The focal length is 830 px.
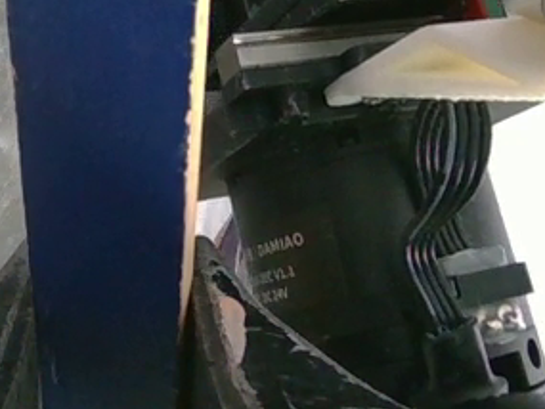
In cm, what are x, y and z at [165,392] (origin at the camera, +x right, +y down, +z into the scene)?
(-1.4, 2.4, 10.8)

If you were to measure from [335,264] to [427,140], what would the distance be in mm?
32

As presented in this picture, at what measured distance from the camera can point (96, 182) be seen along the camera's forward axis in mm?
89

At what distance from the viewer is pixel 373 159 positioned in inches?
7.09

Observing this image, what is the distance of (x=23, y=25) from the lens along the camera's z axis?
77 millimetres

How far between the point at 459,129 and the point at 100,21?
116mm

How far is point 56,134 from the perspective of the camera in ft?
0.279

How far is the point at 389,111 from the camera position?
0.586 ft

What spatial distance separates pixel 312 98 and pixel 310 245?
3.1 cm

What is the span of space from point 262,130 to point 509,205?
61.4cm

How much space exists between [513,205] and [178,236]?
0.693 m

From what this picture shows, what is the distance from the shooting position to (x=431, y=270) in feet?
0.578

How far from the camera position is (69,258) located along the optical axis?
0.313 ft

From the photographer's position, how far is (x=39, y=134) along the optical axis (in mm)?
85

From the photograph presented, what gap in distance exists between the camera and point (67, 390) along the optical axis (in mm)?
108

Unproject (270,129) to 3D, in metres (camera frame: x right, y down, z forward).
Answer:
(-0.001, -0.016, 0.172)

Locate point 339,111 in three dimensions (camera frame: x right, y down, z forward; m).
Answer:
(0.013, -0.019, 0.171)

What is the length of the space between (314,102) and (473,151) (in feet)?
0.116
